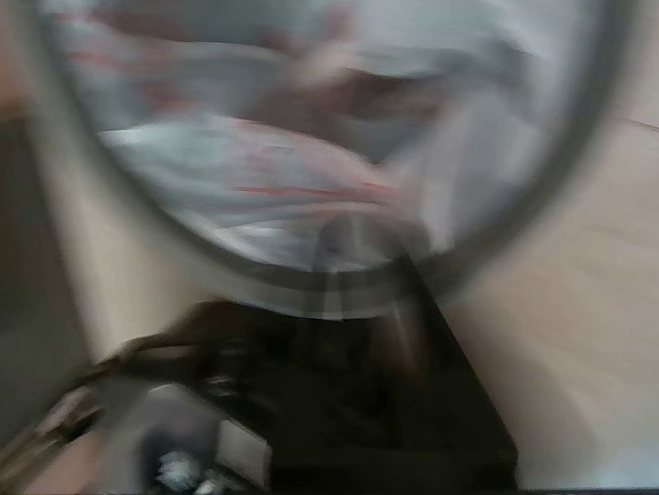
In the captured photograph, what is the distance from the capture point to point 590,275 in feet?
1.477

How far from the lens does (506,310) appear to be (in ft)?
1.688

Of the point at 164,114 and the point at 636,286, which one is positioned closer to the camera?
the point at 164,114

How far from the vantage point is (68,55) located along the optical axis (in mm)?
193

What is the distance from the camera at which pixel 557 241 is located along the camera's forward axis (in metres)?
0.448

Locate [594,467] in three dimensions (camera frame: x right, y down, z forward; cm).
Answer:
(33.4, 27.7, 57.7)

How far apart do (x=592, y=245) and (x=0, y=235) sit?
2.982ft

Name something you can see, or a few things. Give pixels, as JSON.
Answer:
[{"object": "hoop", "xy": [307, 281]}]

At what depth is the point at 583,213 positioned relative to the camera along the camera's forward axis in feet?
1.389

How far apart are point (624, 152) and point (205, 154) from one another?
0.352m

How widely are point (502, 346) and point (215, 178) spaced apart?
44.8 centimetres

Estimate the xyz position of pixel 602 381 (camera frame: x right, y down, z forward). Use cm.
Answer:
(30.2, 14.8, 50.7)

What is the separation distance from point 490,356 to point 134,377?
0.407m

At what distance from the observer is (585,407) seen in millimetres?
534

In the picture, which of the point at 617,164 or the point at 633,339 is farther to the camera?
the point at 633,339

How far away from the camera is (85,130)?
20.3 cm

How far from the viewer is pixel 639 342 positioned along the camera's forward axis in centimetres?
46.4
